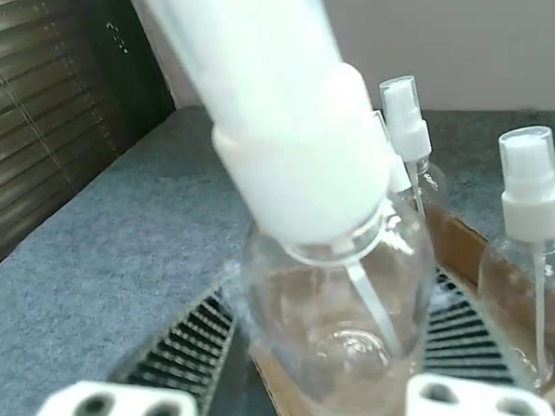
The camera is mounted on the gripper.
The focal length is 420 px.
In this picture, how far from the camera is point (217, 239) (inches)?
Point (217, 239) sits about 14.9 inches away.
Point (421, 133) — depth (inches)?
About 8.3 inches from the camera.
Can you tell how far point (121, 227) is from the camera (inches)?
About 17.0 inches from the camera.
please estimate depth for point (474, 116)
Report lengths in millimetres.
Its depth is about 412 millimetres.
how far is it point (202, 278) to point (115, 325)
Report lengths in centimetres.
It's about 7.5 centimetres.
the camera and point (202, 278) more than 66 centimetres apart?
Nope.
